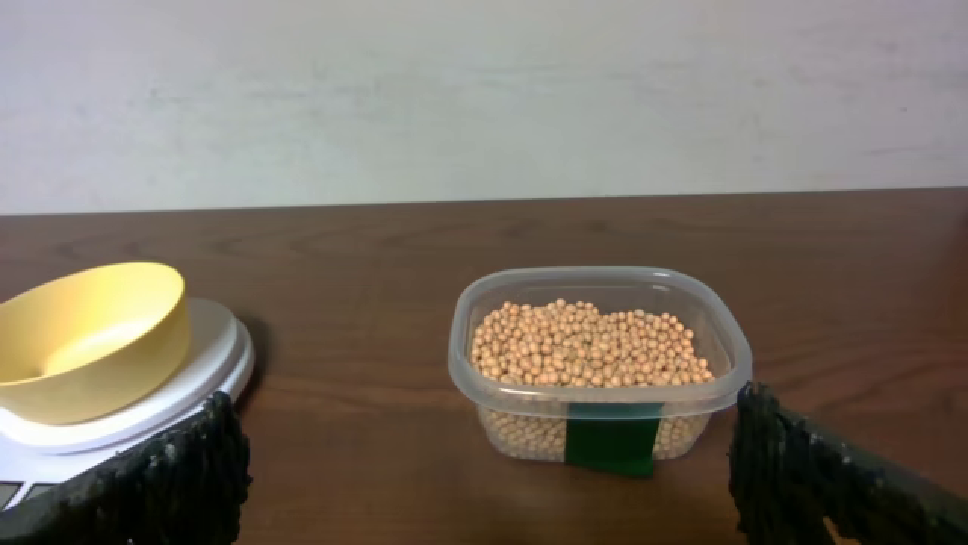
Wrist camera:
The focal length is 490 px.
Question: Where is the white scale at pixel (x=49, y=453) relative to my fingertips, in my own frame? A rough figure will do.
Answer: Left 242 mm; down 136 mm; forward 132 mm

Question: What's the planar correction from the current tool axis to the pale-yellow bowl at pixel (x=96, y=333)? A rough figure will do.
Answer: Left 265 mm; down 108 mm

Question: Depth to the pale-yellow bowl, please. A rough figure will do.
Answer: Roughly 334 mm

